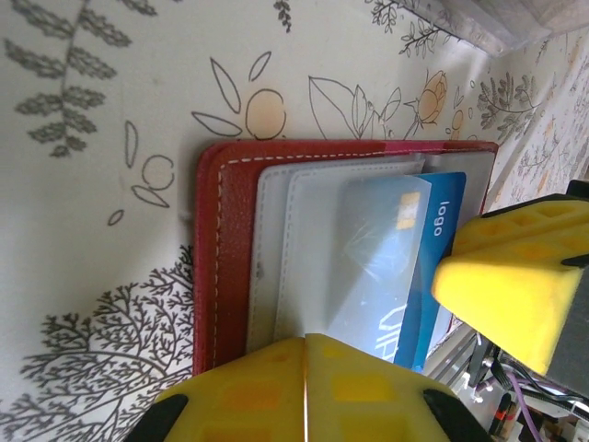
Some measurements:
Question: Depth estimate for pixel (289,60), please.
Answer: Roughly 7.2 cm.

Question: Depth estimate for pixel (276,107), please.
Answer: Roughly 7.3 cm.

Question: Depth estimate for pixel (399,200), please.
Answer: Roughly 10.3 cm.

